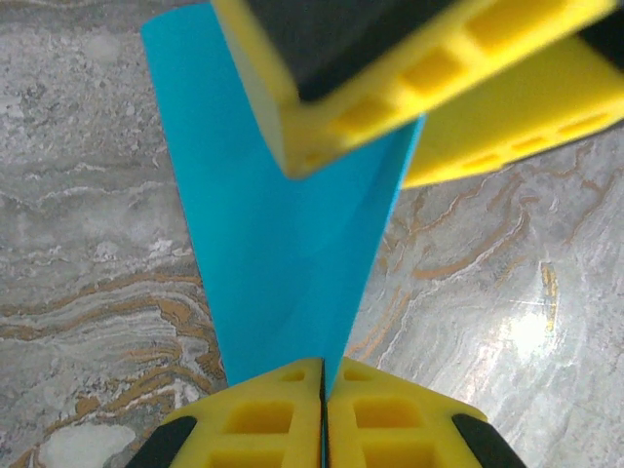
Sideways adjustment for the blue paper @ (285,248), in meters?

left 0.011

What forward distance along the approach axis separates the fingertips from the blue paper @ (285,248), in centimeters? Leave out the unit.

3.6

